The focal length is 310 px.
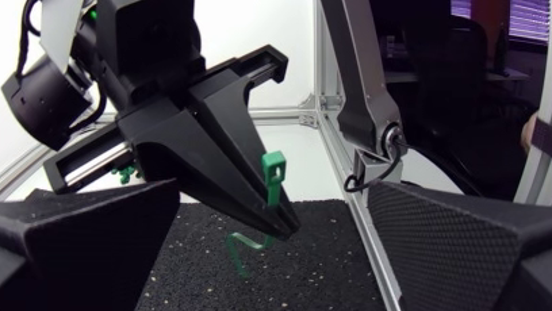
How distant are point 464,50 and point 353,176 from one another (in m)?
1.153

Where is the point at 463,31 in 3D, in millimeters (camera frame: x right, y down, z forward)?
(877, -539, 1144)

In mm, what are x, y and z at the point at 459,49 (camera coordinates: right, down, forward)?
(843, -453, 1157)

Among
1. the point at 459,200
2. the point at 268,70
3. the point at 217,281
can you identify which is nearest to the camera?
the point at 459,200

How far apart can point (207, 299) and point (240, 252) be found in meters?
0.085

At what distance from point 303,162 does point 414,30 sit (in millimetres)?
880

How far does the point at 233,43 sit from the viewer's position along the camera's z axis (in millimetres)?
742

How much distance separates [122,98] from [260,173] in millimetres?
86

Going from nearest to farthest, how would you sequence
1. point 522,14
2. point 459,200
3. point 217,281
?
point 459,200, point 217,281, point 522,14

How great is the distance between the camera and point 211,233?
1.368ft

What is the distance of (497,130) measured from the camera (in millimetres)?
1160

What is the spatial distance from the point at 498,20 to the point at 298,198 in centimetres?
221.2

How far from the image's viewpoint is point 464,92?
3.984ft

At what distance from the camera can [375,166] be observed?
41.8 centimetres

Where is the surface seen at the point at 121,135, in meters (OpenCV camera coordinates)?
(-0.080, -0.008, 0.144)

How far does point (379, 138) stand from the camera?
1.283 feet

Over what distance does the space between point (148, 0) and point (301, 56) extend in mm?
689

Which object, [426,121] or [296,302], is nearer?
[296,302]

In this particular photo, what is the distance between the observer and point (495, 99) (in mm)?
1311

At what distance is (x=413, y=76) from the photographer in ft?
4.330

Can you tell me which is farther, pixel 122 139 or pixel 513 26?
pixel 513 26

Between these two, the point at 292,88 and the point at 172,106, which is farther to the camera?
the point at 292,88

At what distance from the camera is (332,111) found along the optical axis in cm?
75.6
